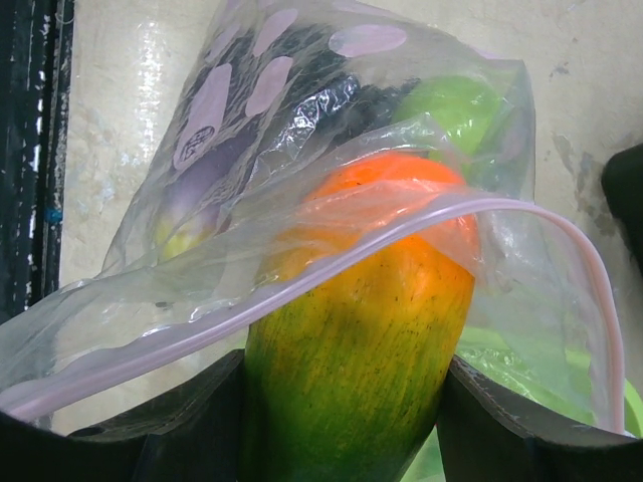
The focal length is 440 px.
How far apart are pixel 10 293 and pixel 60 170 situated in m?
0.089

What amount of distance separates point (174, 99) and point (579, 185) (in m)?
0.317

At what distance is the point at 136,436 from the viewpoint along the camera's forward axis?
0.066 meters

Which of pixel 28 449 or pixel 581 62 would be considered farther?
pixel 581 62

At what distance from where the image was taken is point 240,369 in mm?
112

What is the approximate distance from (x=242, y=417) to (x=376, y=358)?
4.0cm

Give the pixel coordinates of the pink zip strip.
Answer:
[488,204]

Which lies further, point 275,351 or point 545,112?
point 545,112

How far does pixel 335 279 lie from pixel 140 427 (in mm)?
47

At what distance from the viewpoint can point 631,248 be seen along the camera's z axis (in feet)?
1.102

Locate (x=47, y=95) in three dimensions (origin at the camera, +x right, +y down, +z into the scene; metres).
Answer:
(-0.189, -0.100, 0.312)

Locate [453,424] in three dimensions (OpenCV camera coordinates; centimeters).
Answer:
(3.2, 4.4, 10.1)

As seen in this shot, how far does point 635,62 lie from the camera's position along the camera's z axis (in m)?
0.344

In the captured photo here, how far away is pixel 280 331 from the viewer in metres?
0.102

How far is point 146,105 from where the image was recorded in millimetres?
318

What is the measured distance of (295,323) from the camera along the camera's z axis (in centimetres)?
10.0

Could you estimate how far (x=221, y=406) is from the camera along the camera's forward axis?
97 mm

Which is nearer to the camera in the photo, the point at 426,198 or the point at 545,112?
the point at 426,198
